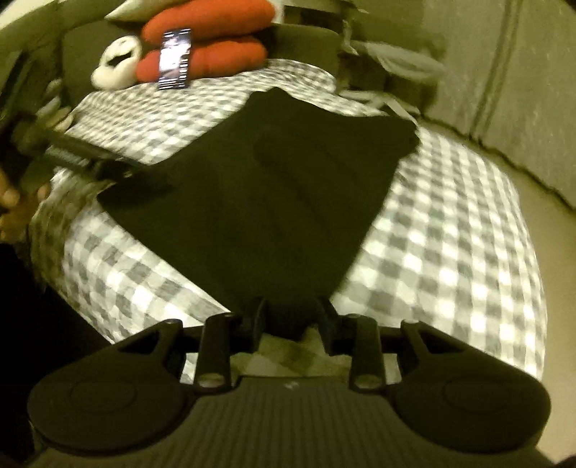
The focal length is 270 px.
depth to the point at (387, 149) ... 0.269 metres
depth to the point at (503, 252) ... 0.204 metres
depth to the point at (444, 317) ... 0.158 metres
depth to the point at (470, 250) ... 0.203 metres
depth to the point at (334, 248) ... 0.191 metres
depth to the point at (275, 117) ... 0.311 metres
